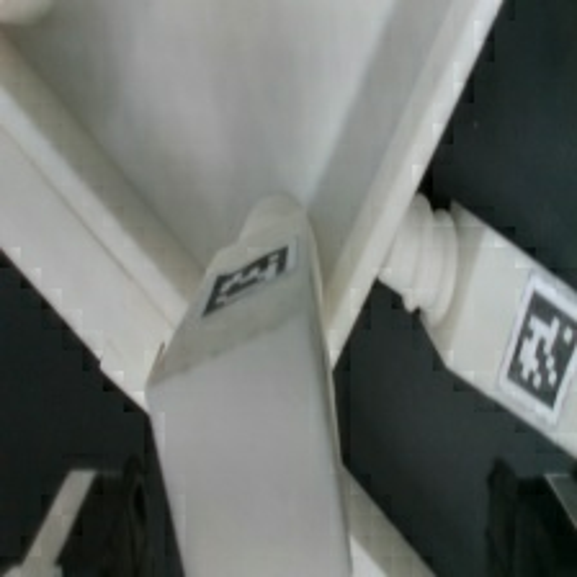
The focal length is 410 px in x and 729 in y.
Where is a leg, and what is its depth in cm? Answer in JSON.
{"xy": [245, 387], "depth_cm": 7.2}
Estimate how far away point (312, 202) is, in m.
0.163
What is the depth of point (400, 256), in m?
0.148
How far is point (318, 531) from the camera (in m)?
0.077
